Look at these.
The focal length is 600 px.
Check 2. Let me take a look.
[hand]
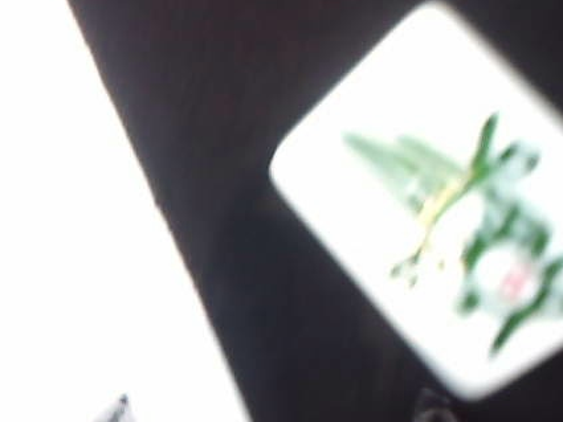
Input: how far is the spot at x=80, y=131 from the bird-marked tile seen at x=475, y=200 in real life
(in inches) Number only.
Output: 3.5
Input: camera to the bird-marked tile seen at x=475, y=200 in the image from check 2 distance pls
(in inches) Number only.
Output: 2.8
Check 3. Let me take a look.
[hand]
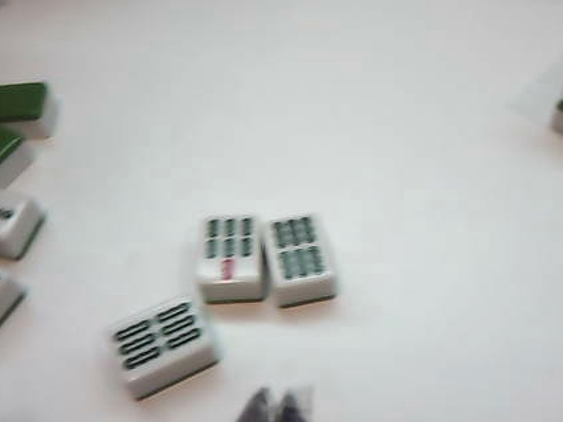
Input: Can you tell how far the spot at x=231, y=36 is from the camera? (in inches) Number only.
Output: 18.4
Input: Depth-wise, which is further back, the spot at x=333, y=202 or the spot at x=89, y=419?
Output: spot at x=333, y=202
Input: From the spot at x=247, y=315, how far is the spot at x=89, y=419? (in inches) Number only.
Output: 3.4
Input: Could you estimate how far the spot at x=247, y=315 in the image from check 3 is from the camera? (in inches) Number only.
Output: 12.6
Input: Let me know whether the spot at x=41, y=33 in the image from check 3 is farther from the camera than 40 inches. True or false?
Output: False.
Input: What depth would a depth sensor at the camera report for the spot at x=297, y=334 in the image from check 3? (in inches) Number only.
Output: 12.3
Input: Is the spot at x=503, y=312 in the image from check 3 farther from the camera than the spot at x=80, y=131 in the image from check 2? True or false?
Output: True.
